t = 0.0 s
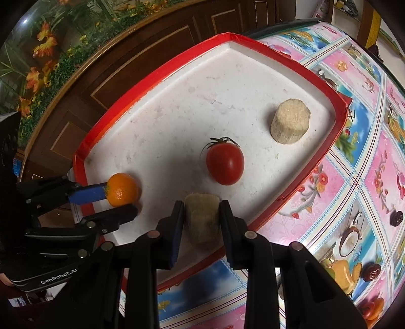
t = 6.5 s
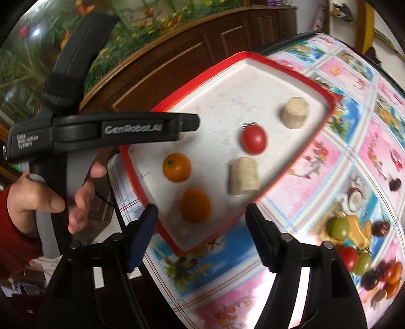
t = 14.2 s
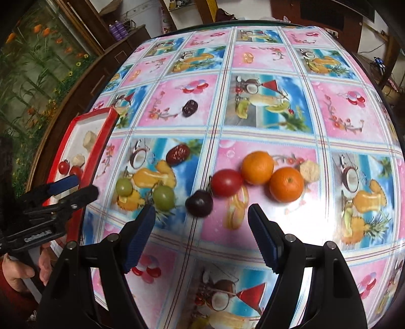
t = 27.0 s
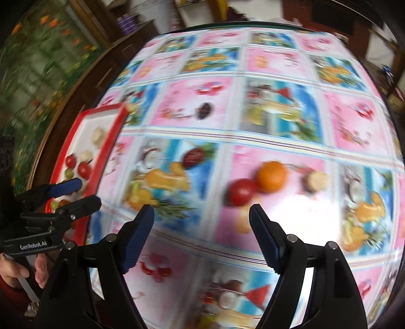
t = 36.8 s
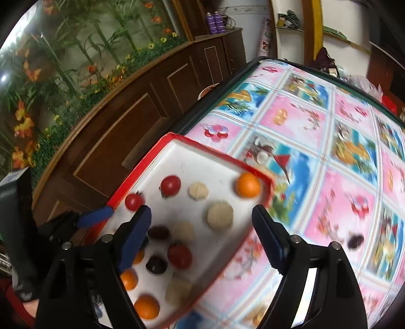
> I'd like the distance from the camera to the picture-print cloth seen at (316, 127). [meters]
0.236 m.
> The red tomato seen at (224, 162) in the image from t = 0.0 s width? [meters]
0.030 m.
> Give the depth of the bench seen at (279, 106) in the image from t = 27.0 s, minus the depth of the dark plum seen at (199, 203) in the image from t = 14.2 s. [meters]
0.053 m.
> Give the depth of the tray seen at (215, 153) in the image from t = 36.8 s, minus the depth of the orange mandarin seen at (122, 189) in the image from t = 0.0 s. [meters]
0.106 m.
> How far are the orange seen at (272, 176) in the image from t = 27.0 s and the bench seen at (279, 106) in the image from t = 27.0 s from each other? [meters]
0.124 m.
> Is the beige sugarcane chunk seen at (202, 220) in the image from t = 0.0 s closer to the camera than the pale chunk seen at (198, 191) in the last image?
Yes.
